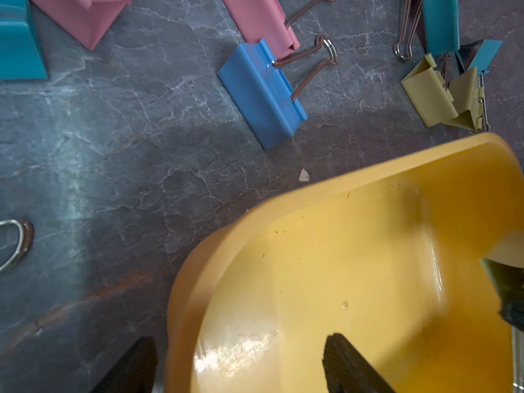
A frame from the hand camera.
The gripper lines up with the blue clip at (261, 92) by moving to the right.
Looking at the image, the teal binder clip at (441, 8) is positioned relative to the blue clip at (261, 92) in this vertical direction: up.
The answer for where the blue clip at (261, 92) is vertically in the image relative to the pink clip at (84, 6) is down.
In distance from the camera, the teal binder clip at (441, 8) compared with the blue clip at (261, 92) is farther.
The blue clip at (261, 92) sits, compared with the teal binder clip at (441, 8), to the left in the photo.
